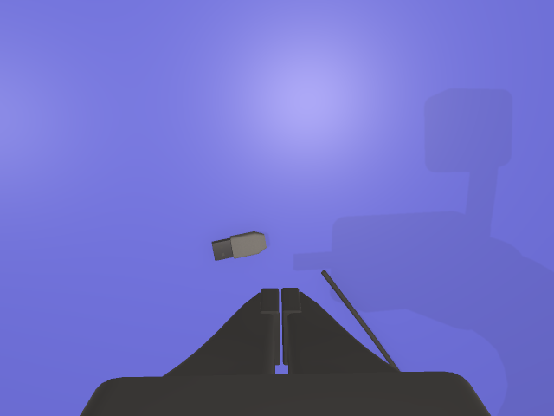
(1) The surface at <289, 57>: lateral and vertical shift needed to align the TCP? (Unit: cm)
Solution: Right: 0.7 cm, up: 9.9 cm.
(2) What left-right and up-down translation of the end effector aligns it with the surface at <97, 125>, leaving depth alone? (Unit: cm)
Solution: Left: 10.6 cm, up: 6.0 cm.
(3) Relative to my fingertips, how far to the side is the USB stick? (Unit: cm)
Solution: Left: 2.5 cm.
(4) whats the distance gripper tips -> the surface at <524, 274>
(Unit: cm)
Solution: 25.6 cm.
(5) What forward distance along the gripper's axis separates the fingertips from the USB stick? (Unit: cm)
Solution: 10.9 cm.
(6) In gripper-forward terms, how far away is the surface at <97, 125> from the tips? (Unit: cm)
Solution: 10.7 cm.
